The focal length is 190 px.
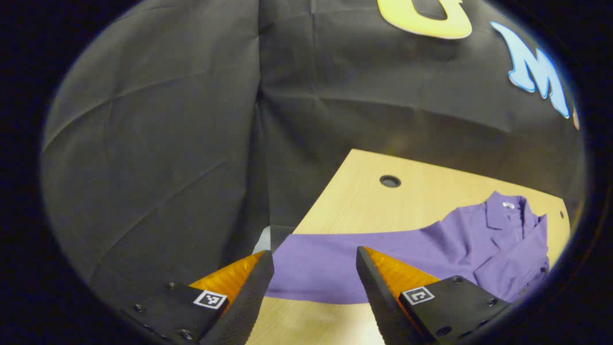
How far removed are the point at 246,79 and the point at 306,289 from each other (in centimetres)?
76.6

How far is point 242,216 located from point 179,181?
12.61 inches

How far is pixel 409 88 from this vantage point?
42.5 centimetres

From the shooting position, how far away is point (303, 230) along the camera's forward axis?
303 mm

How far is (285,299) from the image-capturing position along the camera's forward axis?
18.5 centimetres

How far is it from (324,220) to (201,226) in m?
0.45

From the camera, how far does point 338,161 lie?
0.68 meters

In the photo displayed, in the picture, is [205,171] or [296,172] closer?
[205,171]

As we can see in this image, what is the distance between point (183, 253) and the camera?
45.0 cm

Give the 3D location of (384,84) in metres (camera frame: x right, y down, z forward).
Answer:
(0.235, -0.305, 0.463)

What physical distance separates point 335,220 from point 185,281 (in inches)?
23.89

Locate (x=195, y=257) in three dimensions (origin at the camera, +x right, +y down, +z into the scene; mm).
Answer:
(-391, 334, 489)

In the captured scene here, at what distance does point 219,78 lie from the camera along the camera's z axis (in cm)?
51.9

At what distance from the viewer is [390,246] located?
255mm

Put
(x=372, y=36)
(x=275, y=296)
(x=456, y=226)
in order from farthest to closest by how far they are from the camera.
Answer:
(x=372, y=36) > (x=456, y=226) > (x=275, y=296)

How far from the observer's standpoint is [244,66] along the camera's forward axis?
58.8 centimetres

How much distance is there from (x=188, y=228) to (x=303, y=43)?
2.666 ft

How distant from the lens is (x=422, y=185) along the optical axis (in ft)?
1.33

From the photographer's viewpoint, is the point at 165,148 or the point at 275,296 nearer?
the point at 275,296

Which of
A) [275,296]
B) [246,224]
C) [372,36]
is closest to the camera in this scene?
[275,296]

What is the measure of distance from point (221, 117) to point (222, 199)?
0.33 metres

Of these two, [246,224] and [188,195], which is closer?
[188,195]

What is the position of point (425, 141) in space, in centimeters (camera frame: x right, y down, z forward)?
(37.7, -11.2, 48.4)
